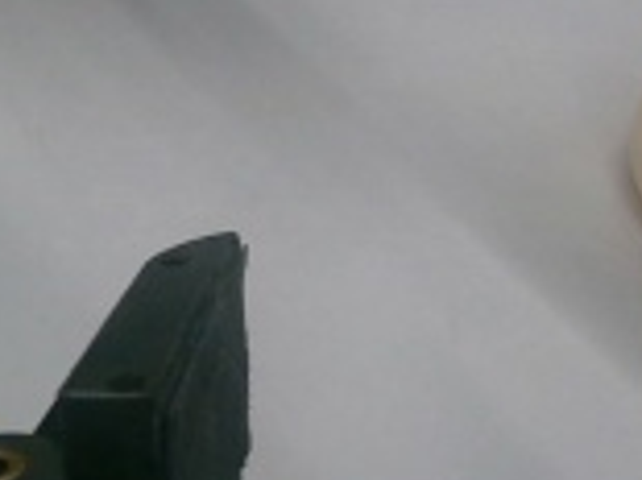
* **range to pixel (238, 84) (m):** 0.264
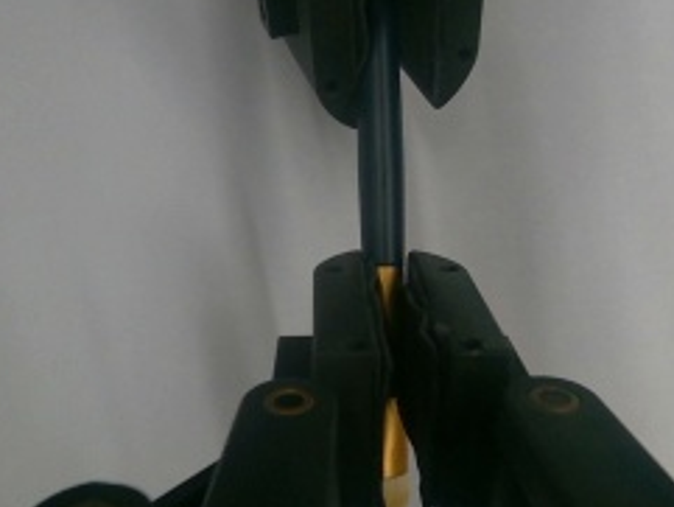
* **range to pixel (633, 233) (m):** 0.162
